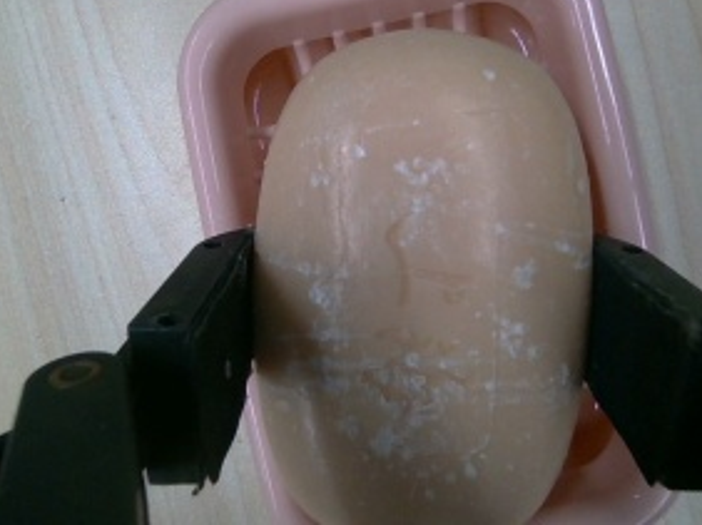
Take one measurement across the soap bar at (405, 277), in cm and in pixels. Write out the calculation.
Actual size ≈ 4.9 cm
Opposite edges: (257, 277), (588, 277)
Apparent size = 588 − 257 = 331 px
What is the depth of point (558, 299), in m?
0.076
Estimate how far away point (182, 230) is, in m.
0.141
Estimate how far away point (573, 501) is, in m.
0.107
